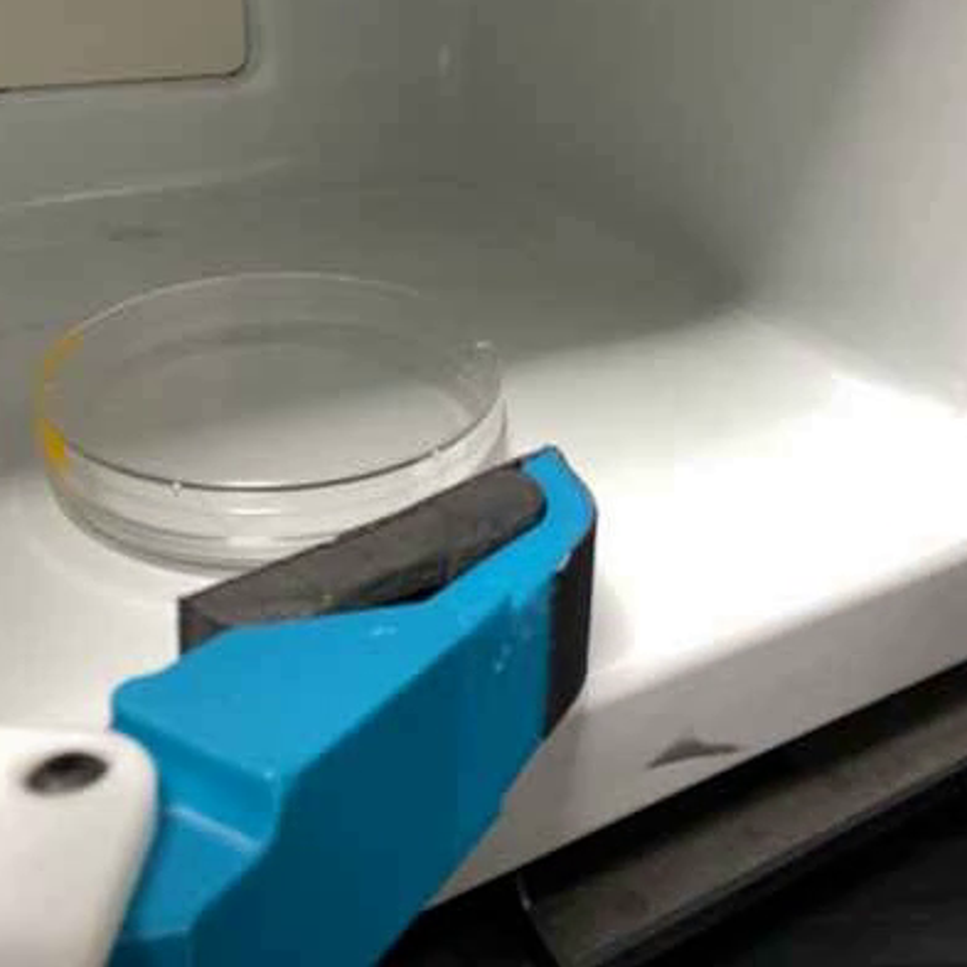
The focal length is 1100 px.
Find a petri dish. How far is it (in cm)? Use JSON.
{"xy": [274, 404], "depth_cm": 25.9}
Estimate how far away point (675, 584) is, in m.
0.207
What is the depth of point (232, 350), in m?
0.278
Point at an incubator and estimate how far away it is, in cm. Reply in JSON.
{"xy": [783, 82], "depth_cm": 29.0}
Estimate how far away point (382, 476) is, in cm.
21.0
